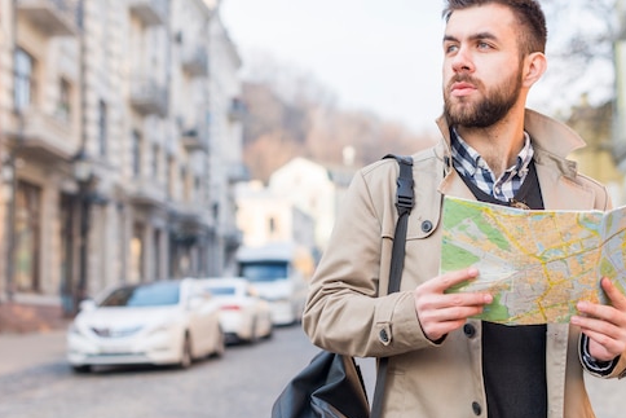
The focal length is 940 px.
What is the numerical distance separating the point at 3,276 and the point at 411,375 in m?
22.7

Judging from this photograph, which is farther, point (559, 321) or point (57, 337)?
point (57, 337)

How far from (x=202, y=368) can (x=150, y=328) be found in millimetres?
1490

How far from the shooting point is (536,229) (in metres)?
1.95

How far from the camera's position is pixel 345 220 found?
7.33 ft

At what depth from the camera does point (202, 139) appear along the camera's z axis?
47.9 m

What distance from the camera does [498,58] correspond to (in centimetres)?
226

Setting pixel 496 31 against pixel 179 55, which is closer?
pixel 496 31

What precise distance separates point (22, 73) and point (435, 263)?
2525 cm

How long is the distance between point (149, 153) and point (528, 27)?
123ft

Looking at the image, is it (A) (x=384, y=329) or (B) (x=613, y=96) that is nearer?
(A) (x=384, y=329)

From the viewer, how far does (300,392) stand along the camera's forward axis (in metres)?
2.28

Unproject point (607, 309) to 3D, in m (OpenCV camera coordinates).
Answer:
(0.64, 0.22, 2.03)

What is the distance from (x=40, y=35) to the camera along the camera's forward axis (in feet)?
88.1

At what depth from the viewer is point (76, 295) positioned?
25.1m

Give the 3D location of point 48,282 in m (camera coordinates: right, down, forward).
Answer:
(-7.47, 2.09, 26.85)

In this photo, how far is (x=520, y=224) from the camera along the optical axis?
6.36 feet

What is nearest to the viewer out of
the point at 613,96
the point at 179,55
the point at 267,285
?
the point at 267,285

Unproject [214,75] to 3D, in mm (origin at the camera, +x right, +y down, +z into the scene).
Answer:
(-5747, -7741, 55128)

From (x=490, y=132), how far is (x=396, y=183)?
28cm

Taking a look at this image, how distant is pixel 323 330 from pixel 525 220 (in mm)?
526

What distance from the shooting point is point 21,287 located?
2503cm

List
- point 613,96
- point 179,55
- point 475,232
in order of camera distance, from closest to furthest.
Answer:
point 475,232
point 613,96
point 179,55
